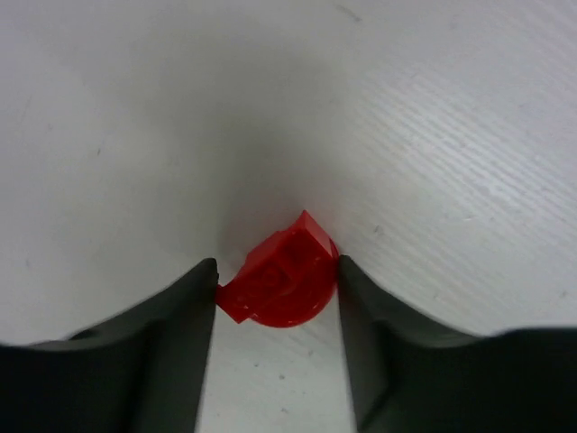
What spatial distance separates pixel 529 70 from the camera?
124mm

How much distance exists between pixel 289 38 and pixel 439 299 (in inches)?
4.76

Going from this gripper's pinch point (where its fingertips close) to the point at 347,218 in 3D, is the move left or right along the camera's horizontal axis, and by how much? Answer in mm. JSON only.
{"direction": "right", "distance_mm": 29}

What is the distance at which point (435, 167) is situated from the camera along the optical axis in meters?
0.137

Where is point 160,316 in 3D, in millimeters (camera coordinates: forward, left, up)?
(86, 31, -23)

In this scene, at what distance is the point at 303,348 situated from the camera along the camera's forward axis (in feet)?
0.543

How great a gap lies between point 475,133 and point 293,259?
82 mm

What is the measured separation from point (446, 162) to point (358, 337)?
2.99 inches

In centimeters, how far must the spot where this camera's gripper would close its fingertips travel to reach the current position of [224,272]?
2.6

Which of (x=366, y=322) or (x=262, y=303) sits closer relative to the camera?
(x=366, y=322)

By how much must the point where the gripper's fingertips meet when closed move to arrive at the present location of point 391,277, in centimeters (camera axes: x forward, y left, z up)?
(0.2, -4.8, -0.6)

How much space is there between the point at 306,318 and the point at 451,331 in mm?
71

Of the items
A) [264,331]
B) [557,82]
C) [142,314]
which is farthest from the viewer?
[264,331]

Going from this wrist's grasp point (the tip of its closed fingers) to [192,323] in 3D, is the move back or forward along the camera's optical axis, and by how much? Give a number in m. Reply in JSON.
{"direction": "back", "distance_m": 0.041}

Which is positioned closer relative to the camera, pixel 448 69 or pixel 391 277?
pixel 448 69

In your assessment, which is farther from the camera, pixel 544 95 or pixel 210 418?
pixel 210 418

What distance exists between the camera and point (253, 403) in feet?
0.583

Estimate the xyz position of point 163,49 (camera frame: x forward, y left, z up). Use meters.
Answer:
(0.136, 0.049, 0.065)

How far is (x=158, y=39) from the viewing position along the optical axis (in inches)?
5.31

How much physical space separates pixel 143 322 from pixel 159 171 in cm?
8.4

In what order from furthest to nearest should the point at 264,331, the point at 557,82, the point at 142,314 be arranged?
the point at 264,331 → the point at 557,82 → the point at 142,314

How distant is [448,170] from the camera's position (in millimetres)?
137

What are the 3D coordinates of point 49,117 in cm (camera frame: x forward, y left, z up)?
(14.8, 10.2, 4.3)

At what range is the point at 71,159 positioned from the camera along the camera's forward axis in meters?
0.152

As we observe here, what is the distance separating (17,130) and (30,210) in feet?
0.117

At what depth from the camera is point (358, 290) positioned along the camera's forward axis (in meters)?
0.106

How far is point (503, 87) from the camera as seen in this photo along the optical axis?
0.126 m
